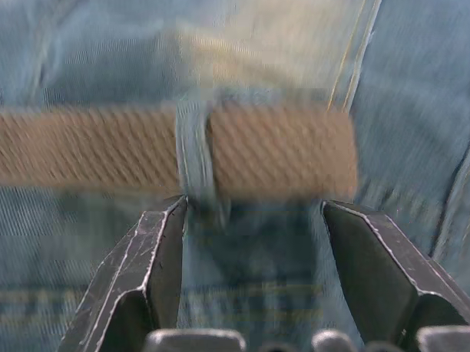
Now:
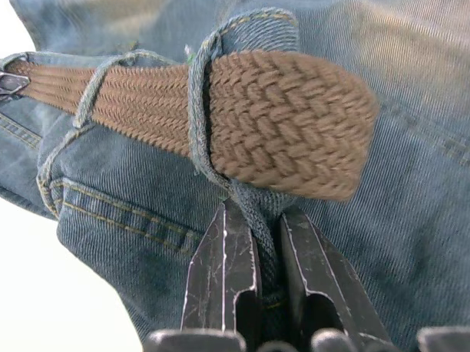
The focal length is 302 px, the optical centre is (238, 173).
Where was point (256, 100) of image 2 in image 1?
moved
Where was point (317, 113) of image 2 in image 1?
moved
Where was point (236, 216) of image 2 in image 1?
on the gripper
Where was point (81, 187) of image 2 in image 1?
out of view
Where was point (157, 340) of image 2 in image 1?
on the gripper
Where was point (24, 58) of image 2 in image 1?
out of view
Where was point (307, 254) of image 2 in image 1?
on the gripper
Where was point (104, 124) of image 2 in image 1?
out of view
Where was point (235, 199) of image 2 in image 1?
moved
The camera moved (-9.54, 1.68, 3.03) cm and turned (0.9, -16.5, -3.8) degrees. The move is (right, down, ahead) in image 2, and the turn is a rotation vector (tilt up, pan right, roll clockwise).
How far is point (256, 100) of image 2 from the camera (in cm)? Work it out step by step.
Match in image 1: it moved, so can't triangulate
Depth ≈ 7.5 cm
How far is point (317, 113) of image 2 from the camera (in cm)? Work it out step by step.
Match in image 1: it moved, so can't triangulate
Depth ≈ 7.1 cm
